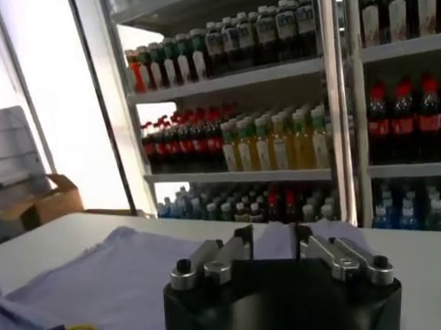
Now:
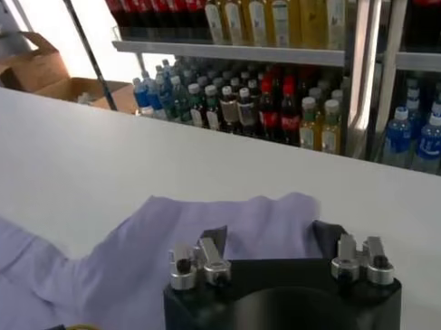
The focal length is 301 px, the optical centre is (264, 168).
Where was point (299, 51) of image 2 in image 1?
[296, 171]
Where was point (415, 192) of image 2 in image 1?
[387, 237]
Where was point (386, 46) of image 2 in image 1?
[358, 163]
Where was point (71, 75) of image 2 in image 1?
[85, 207]
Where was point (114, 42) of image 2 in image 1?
[144, 176]
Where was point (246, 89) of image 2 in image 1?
[256, 204]
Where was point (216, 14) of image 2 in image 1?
[231, 151]
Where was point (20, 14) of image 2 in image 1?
[48, 161]
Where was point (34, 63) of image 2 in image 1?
[55, 199]
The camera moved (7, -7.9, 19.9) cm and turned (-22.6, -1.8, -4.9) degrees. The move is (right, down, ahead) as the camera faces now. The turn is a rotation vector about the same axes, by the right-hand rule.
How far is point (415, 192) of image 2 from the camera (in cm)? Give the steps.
Match in image 1: (387, 237)
Lens distortion: small
Without the rotation = (387, 237) rotated by (22.6, 1.8, 4.9) degrees = (395, 128)
Shift in y = 128 - 192 = -64 px
Pixels from centre = 128 - 168 = -40 px
Depth = (focal length * move down - pixels from centre * move ahead) / shift = (301 * (-7.9) - (-40) * 19.9) / (-64) = (-2377.9 - (-796)) / (-64) = -1581.9 / (-64) = 24.7 cm
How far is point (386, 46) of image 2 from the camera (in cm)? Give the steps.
Match in image 1: (358, 163)
Lens distortion: small
Without the rotation = (358, 163) rotated by (22.6, 1.8, 4.9) degrees = (383, 46)
Shift in x = 383 - 386 = -3 px, too small to triangulate
Depth: about 64.7 cm
